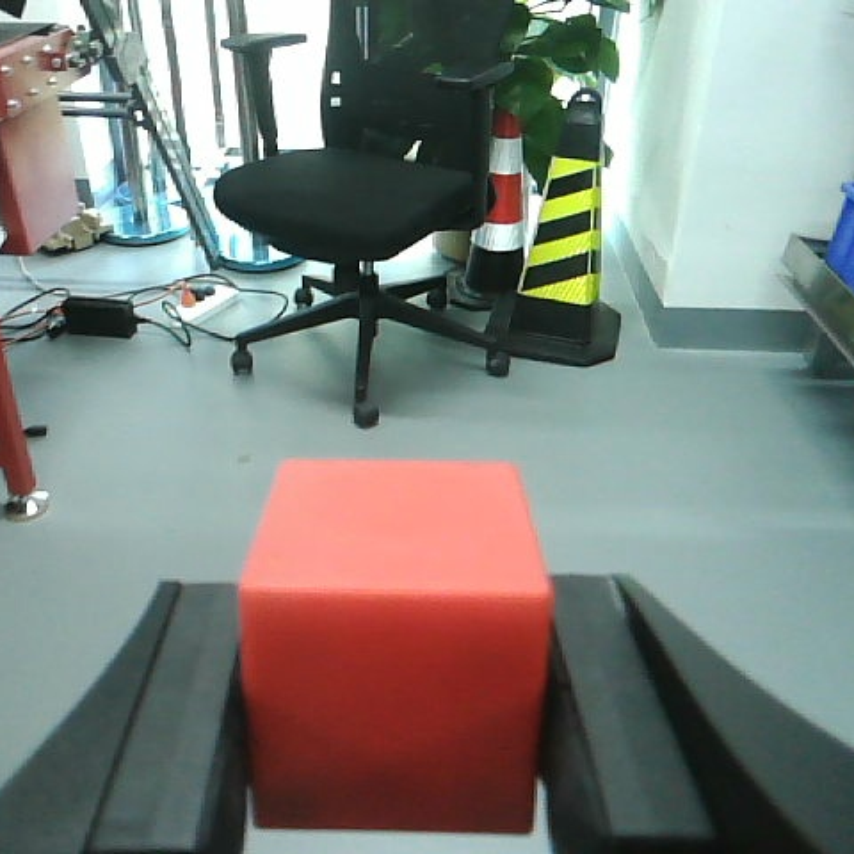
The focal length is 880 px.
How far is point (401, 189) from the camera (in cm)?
187.5
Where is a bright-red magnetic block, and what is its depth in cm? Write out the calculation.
Pixel: (394, 591)
Edge pixels: (243, 641), (547, 649)
Apparent size = sqrt((547 - 243)**2 + (649 - 641)**2) = 304 px
True size ~ 3.1 cm
Distance from the camera = focal length * true size / apparent size = 880 * 3.1 / 304 = 9.0 cm
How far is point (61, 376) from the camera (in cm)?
215.2
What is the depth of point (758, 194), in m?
2.009
